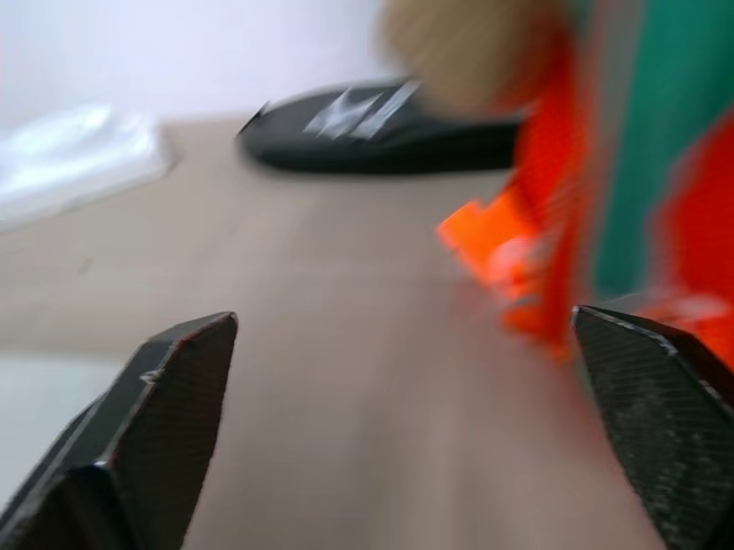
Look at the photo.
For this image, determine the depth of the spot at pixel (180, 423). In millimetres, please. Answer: I'd say 71 mm.
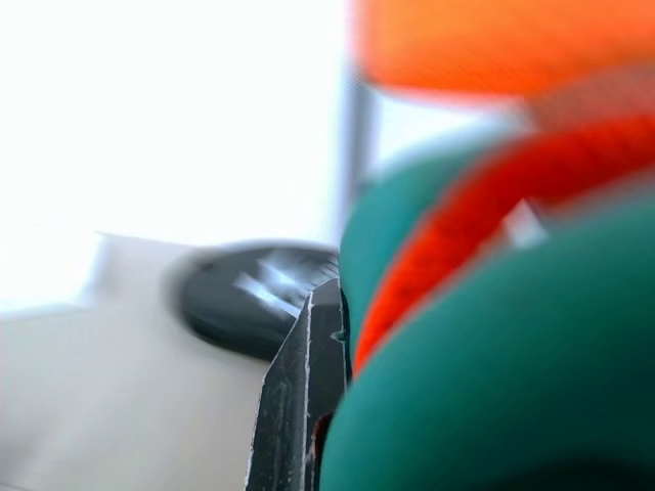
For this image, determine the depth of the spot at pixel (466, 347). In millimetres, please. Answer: I'd say 62 mm.
